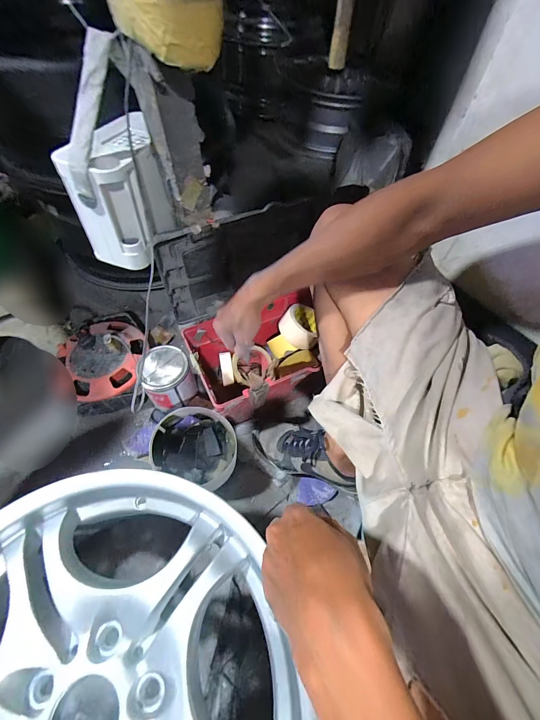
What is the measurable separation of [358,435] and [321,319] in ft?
0.607

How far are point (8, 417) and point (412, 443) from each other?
752 millimetres

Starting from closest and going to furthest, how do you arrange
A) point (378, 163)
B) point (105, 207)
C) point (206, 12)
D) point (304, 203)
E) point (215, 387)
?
1. point (206, 12)
2. point (105, 207)
3. point (304, 203)
4. point (215, 387)
5. point (378, 163)

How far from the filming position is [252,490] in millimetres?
603

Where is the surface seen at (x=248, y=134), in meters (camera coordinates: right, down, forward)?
(-0.072, -0.763, 1.019)

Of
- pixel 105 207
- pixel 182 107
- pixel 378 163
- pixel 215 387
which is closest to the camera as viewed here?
pixel 182 107

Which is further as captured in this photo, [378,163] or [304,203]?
[378,163]

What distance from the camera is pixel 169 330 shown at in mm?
800

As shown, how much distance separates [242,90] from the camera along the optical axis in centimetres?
105.5

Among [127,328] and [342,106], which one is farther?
[342,106]

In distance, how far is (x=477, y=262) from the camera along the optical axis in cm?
44.8

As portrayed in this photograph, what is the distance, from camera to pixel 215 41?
0.989ft

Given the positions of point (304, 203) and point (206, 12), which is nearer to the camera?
point (206, 12)

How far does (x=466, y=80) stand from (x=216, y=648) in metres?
0.846

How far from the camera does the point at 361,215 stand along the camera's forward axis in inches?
13.30

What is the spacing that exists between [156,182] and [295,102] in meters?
0.804

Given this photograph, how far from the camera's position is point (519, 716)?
0.206 metres

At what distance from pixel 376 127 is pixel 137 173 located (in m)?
0.893

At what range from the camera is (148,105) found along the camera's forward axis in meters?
0.376

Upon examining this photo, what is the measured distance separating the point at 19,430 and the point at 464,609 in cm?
78.2

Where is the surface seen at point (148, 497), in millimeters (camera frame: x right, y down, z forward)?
(-166, 188, 412)

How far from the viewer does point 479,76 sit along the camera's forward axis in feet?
1.121

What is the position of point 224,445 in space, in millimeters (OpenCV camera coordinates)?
(-95, 177, 624)
